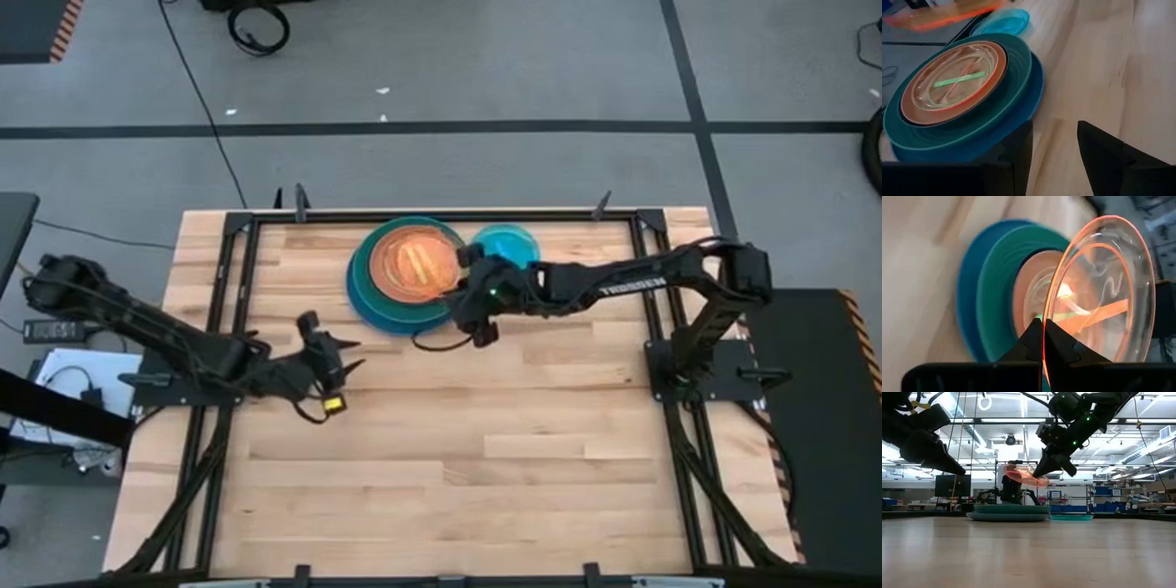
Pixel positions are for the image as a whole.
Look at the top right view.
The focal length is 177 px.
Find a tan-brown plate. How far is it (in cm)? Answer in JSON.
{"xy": [996, 73], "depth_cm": 27.3}
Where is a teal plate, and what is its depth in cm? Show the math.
Pixel: (1013, 68)
Edges: (884, 130), (1030, 57)
Size in pixels = √((1030 - 884)² + (130 - 57)²) = 163 px
Physical size ≈ 23.9 cm
Depth = focal length · physical size / size in pixels = 177 · 23.9 / 163 = 26.0 cm
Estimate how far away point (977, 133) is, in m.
0.213
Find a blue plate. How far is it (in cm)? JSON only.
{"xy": [1024, 111], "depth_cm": 24.1}
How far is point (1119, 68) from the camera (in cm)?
27.5
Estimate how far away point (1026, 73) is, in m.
0.263
